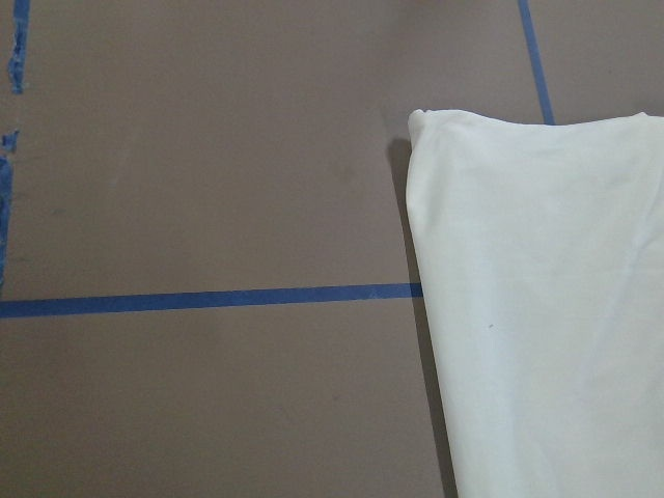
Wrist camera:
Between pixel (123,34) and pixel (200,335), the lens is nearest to pixel (200,335).
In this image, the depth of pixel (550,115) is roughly 398 millimetres.
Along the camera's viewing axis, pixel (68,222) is 302 millimetres out.
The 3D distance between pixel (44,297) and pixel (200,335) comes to 95 millimetres.
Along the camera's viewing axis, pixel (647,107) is 420 millimetres out.
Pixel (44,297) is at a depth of 288 millimetres.
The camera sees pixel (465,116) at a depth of 370 millimetres.
